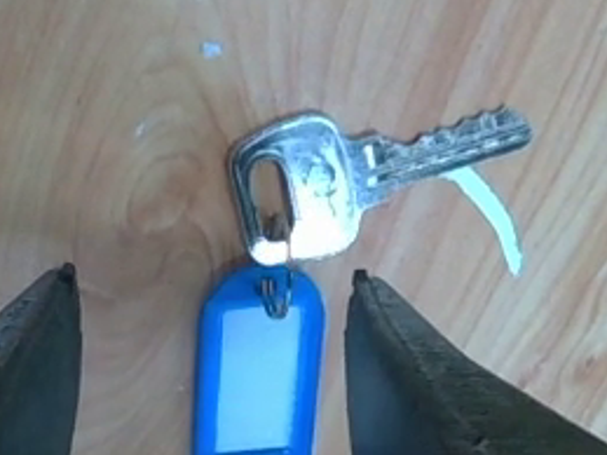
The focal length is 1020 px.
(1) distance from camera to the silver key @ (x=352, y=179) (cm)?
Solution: 17.1 centimeters
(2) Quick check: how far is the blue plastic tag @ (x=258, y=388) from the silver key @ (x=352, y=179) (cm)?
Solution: 4.1 centimeters
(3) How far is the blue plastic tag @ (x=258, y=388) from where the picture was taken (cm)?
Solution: 18.1 centimeters
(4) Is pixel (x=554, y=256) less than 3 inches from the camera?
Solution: no
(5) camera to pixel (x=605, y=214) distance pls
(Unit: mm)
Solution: 192 millimeters
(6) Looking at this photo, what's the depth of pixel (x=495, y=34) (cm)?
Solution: 17.1 centimeters
